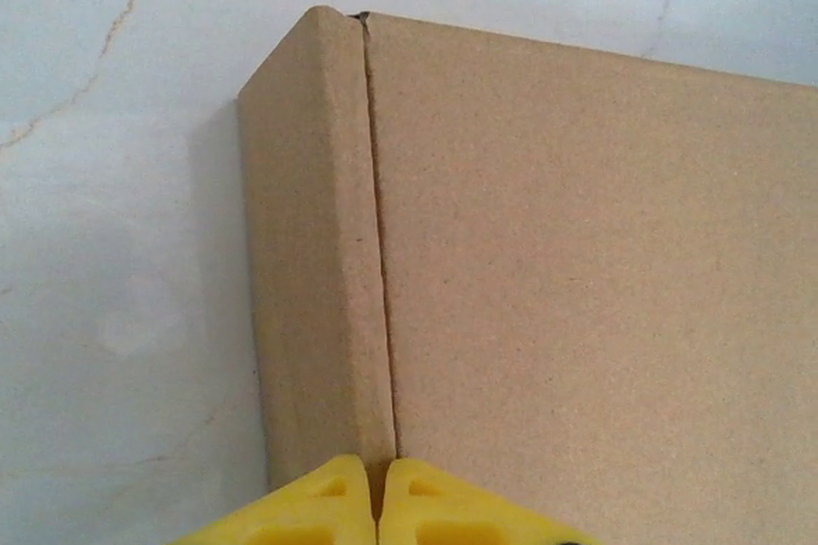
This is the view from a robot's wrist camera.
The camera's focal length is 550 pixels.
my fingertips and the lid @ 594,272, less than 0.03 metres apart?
no
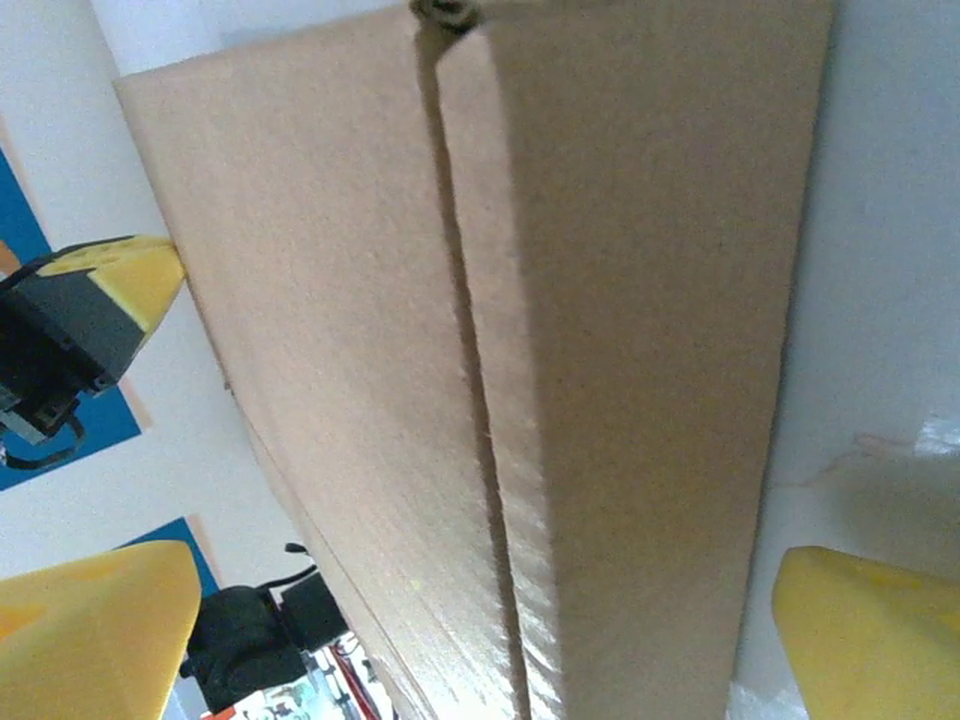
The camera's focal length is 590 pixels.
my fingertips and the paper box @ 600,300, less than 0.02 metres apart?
no
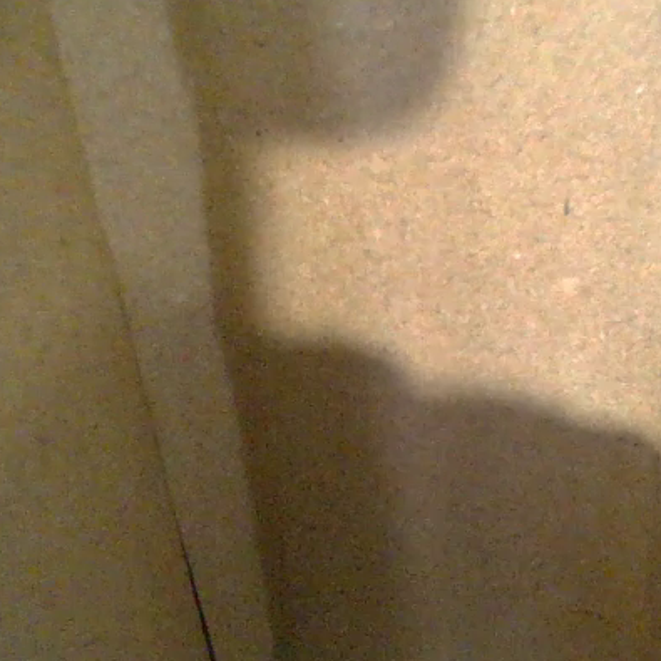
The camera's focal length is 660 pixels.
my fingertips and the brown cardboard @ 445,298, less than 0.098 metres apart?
yes
